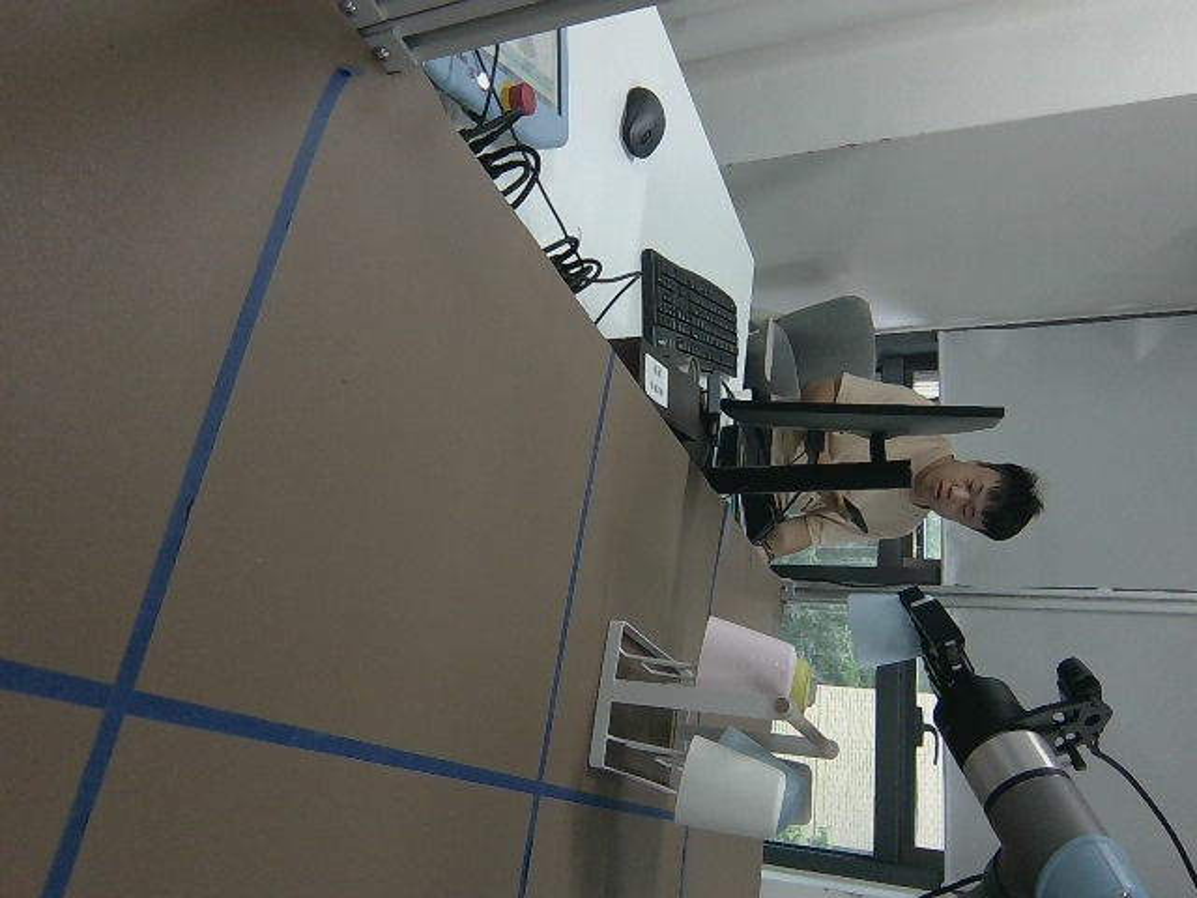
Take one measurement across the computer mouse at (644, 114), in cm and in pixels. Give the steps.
Real span ≈ 8.9 cm
Opposite edges: (637, 155), (649, 91)
Span in pixels = √((649 - 637)² + (155 - 91)²) = 65 px
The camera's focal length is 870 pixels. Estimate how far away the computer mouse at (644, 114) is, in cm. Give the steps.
Distance from the camera = focal length · real span / span in pixels = 870 · 8.9 / 65 = 119.1 cm
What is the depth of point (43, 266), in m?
0.329
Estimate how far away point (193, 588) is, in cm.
38.7
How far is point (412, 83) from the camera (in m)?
0.543
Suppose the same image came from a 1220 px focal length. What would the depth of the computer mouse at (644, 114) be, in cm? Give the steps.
Distance from the camera = focal length · real span / span in pixels = 1220 · 8.9 / 65 = 167.0 cm
